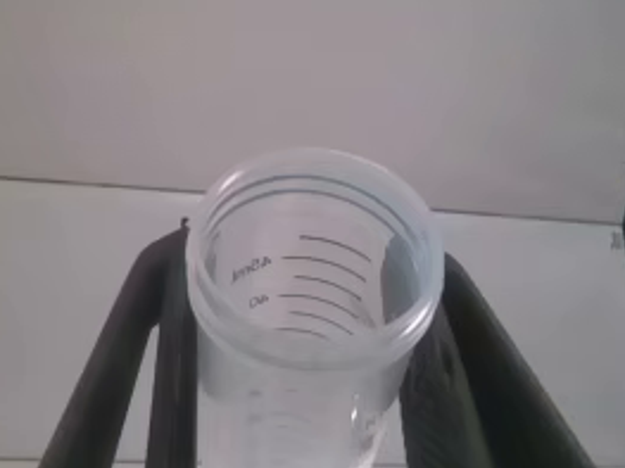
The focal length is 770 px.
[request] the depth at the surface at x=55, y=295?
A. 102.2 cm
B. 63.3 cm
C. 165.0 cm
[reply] A. 102.2 cm
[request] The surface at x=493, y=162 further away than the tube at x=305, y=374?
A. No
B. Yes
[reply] B. Yes
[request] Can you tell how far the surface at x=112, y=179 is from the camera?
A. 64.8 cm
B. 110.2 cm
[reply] B. 110.2 cm
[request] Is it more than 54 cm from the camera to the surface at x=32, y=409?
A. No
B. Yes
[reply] B. Yes
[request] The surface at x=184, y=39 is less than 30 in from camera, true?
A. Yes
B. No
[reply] B. No
